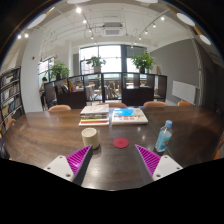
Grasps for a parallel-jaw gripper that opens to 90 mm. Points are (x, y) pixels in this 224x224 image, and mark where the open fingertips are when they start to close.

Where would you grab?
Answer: [[161, 127], [173, 128]]

